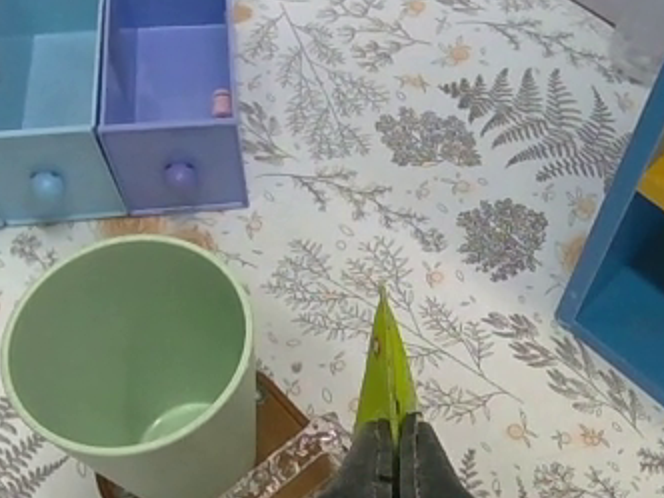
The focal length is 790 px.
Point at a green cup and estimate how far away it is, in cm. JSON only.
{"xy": [129, 349], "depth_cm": 34.4}
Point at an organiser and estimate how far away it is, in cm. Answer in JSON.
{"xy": [27, 141], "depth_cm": 41.6}
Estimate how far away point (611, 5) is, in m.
0.598
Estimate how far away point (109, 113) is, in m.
0.443
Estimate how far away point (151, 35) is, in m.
0.556
